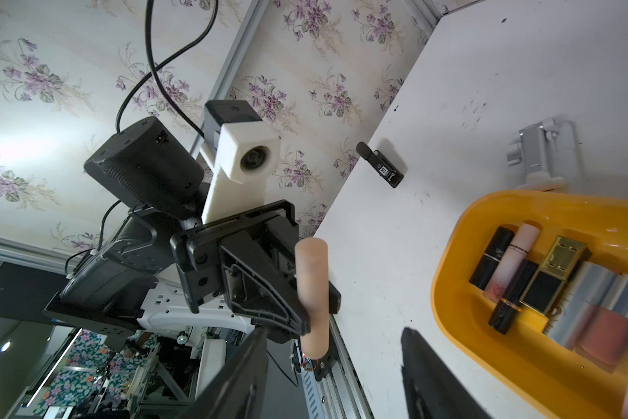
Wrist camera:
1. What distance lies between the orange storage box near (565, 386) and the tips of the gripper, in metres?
around 0.260 m
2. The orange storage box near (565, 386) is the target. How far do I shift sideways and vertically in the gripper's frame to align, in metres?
right 0.211 m, down 0.139 m
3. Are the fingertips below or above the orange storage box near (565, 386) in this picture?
above
